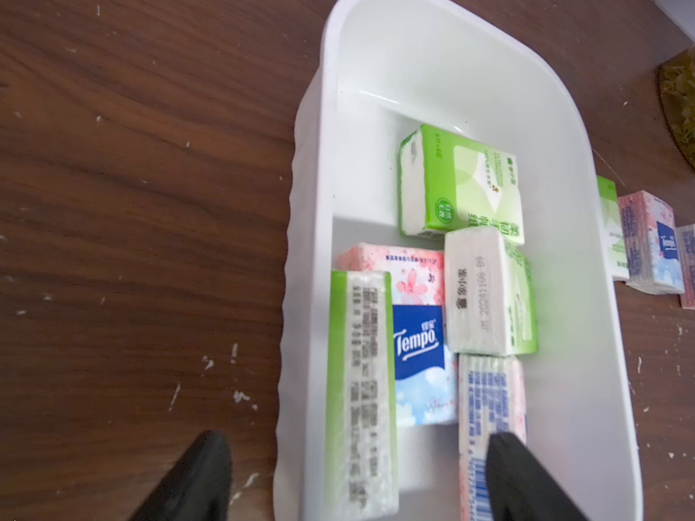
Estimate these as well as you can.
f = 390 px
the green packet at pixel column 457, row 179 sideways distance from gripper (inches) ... right by 1.9
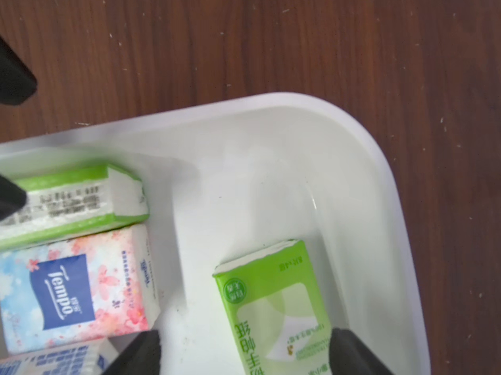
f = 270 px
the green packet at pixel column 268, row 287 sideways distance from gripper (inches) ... right by 0.6
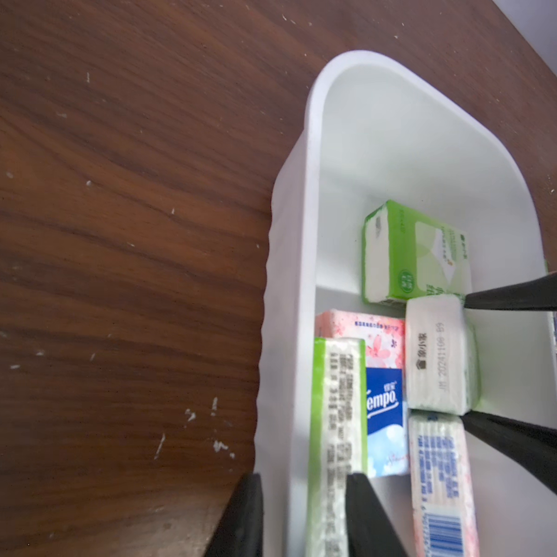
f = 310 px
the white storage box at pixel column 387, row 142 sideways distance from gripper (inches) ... right by 1.7
